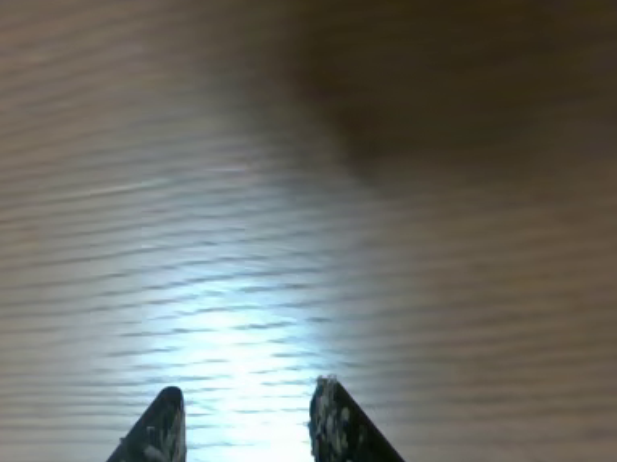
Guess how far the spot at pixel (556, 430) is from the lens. Roughly 6.4 inches
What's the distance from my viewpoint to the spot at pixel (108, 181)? Roughly 5.7 inches
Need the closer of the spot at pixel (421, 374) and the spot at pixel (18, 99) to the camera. The spot at pixel (18, 99)
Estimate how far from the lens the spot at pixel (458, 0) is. Roughly 5.2 inches
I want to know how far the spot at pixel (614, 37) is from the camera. Roughly 5.3 inches
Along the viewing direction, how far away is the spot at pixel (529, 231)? Roughly 5.8 inches
